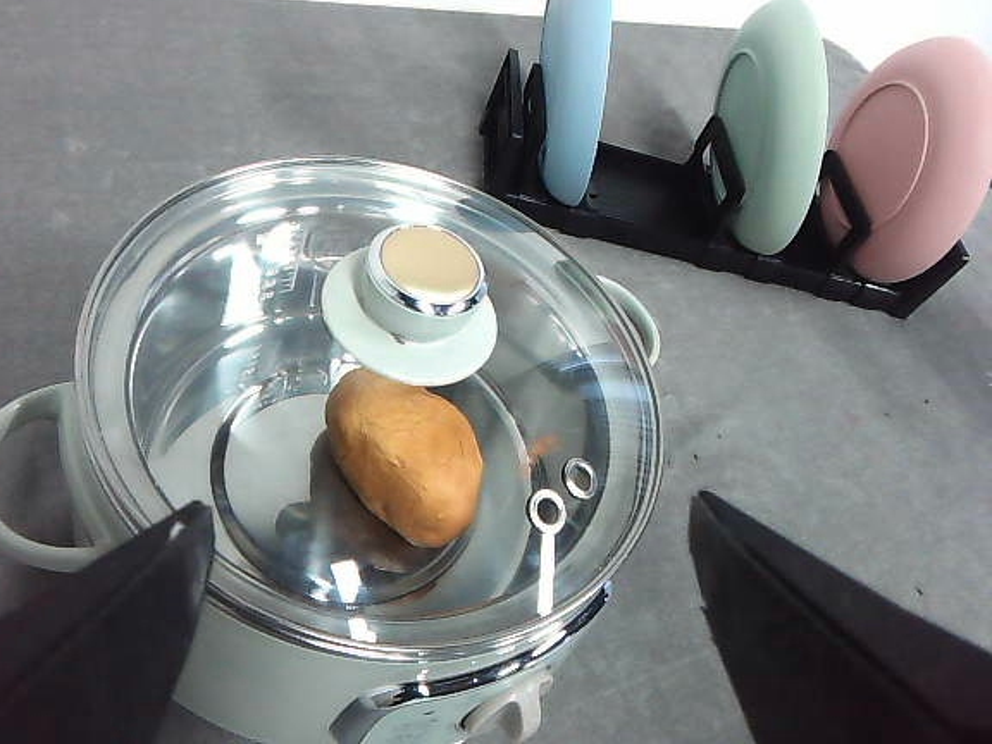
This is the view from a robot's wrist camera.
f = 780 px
[request] Someone wants to drag the potato to the lid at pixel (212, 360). Do they drag it right or left in the picture?
[reply] left
[request] Would a finger opening of 2 in be too small for the potato?
[reply] yes
